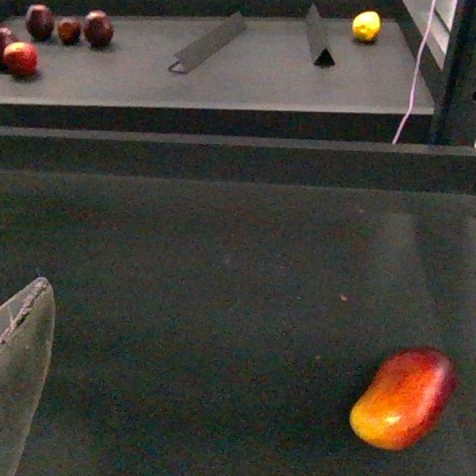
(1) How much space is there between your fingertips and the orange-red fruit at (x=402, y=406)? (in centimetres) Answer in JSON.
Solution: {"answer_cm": 41.8}
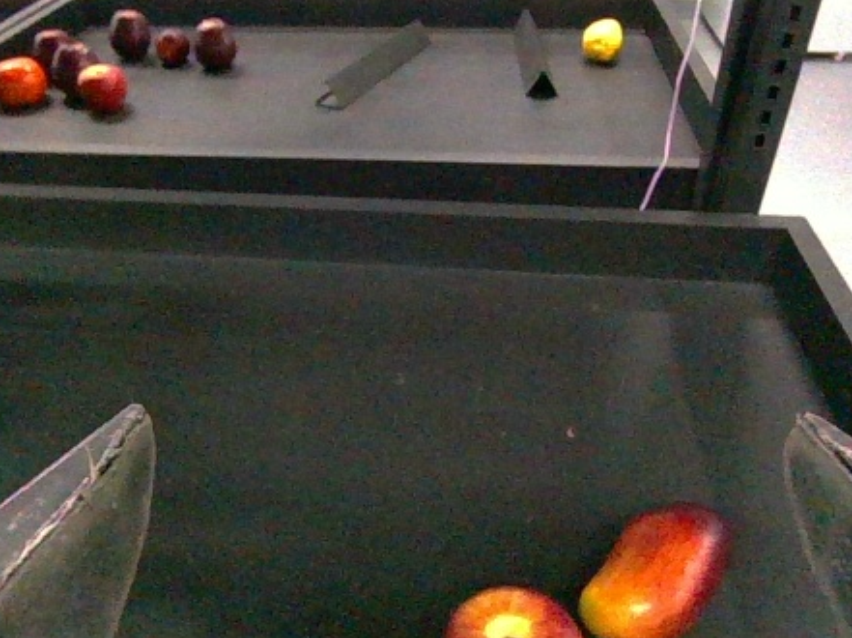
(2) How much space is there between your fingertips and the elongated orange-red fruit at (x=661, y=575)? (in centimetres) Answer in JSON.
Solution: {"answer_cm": 42.4}
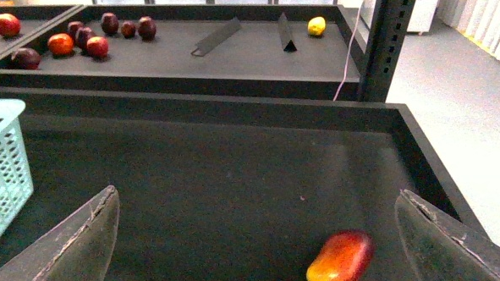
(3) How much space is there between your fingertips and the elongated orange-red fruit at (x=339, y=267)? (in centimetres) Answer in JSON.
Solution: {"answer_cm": 41.9}
